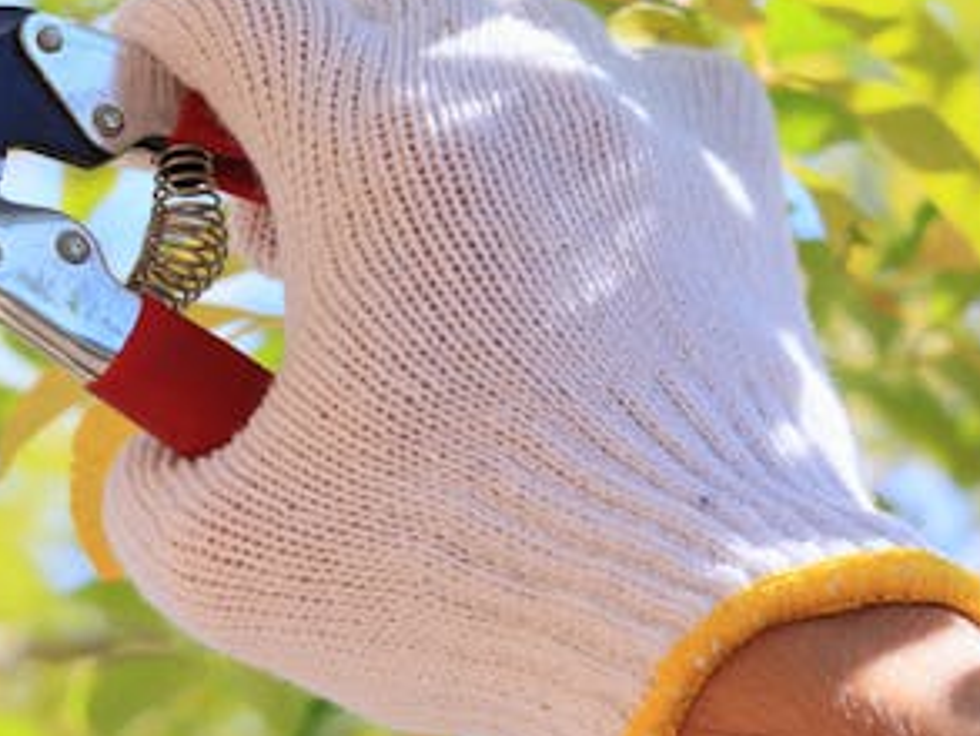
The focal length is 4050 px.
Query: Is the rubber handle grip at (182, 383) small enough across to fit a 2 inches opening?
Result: yes
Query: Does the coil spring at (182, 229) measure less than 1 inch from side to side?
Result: yes
